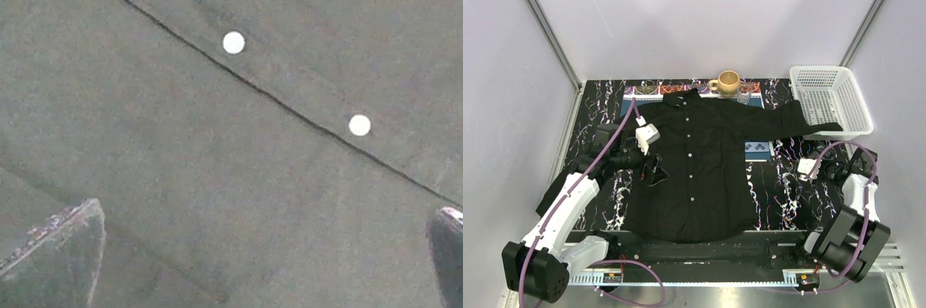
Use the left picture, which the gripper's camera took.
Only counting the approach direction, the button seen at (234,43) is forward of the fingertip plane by 7 in.
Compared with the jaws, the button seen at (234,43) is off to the left.
